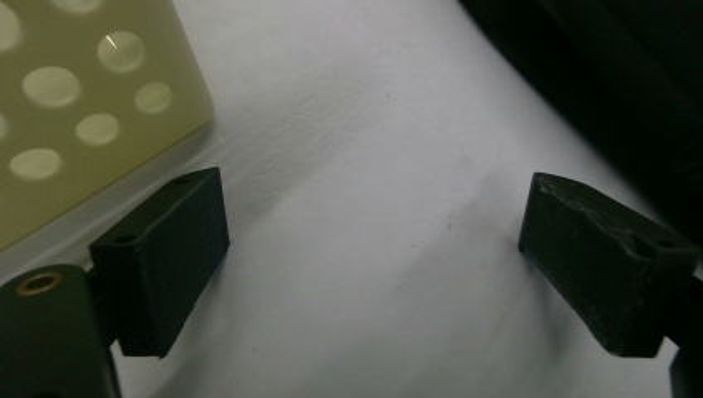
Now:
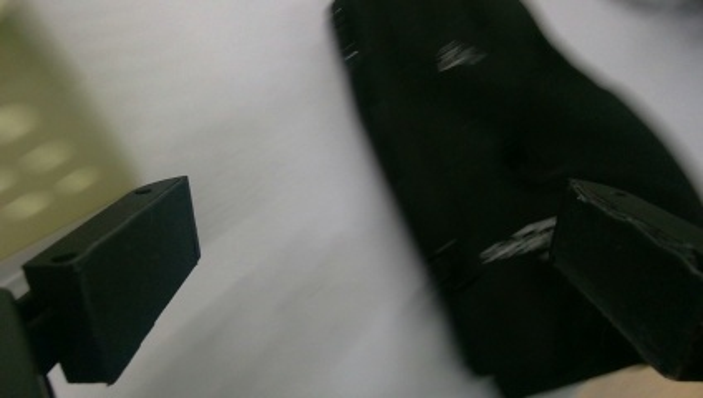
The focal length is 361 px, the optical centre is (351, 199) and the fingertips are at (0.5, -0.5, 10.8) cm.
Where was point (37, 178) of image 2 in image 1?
[107, 84]
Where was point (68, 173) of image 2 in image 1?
[142, 85]
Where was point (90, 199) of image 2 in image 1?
[166, 128]
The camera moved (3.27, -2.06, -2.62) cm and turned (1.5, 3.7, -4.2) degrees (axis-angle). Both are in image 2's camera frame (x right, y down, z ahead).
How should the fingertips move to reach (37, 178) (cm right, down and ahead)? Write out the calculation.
In image 1: (107, 84)
Lens distortion: small
With the camera's turn undone = (107, 84) rotated by (-1.5, -3.7, 4.2) degrees = (83, 70)
Parallax in y = 70 - 178 = -108 px
Pixels from centre = 70 - 199 = -129 px
Depth = (focal length * move down - pixels from centre * move ahead) / parallax = (361 * (-2.06) - (-129) * (-2.62)) / (-108) = (-743.66 - 337.98) / (-108) = -1081.64 / (-108) = 10.0 cm
Right of the camera = (x - centre x) * depth / focal length = (37 - 351) * 10.0 / 361 = -8.7 cm
Down from the camera = (y - centre y) * depth / focal length = (178 - 199) * 10.0 / 361 = -0.6 cm
From the fingertips = (right, down, depth) - fingertips = (-8.7, -0.6, 10.0) - (0.5, -0.5, 10.8) = (-9.2, -0.1, -0.8) cm
Between the fingers? no
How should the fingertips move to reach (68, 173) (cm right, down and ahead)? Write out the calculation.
In image 1: (142, 85)
Lens distortion: small
With the camera's turn undone = (142, 85) rotated by (-1.5, -3.7, 4.2) degrees = (121, 75)
Parallax in y = 75 - 173 = -98 px
Pixels from centre = 75 - 199 = -124 px
Depth = (focal length * move down - pixels from centre * move ahead) / parallax = (361 * (-2.06) - (-124) * (-2.62)) / (-98) = (-743.66 - 324.88) / (-98) = -1068.54 / (-98) = 10.9 cm
Right of the camera = (x - centre x) * depth / focal length = (68 - 351) * 10.9 / 361 = -8.5 cm
Down from the camera = (y - centre y) * depth / focal length = (173 - 199) * 10.9 / 361 = -0.8 cm
From the fingertips = (right, down, depth) - fingertips = (-8.5, -0.8, 10.9) - (0.5, -0.5, 10.8) = (-9.0, -0.3, 0.1) cm
Between the fingers? no
